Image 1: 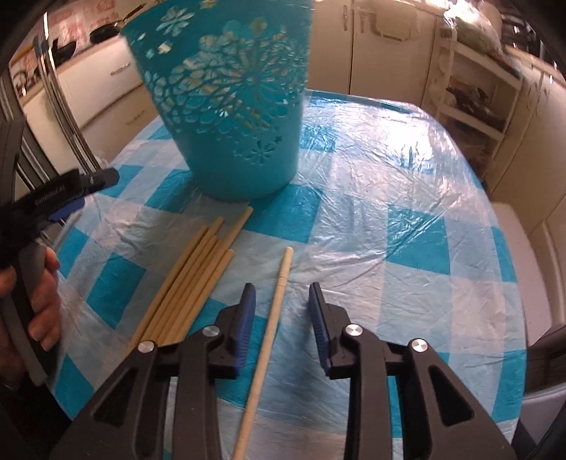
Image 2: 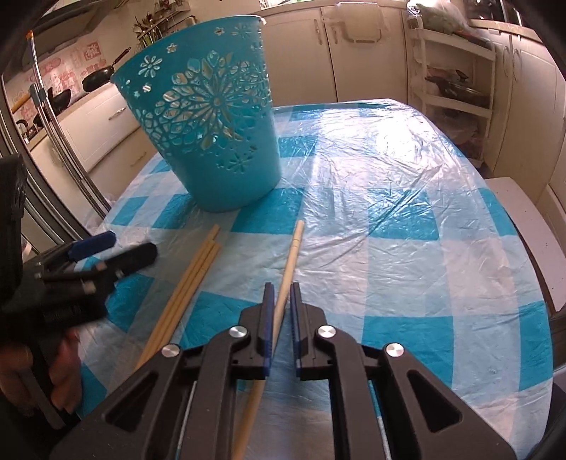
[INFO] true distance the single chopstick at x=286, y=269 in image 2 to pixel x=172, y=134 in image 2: 13 cm.
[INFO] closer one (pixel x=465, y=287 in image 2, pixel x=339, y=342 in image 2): Pixel x=339, y=342 in image 2.
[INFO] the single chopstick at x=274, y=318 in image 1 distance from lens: 12 cm.
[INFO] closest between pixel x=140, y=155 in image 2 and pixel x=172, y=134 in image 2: Pixel x=172, y=134 in image 2.
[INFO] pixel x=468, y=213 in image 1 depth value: 15 cm.
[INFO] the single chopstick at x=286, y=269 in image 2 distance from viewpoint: 14 cm.
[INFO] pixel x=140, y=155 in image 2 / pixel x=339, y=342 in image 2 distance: 144 cm.
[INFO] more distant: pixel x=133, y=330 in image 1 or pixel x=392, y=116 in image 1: Pixel x=392, y=116 in image 1.
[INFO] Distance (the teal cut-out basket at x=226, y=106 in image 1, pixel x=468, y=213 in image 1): 22 cm.
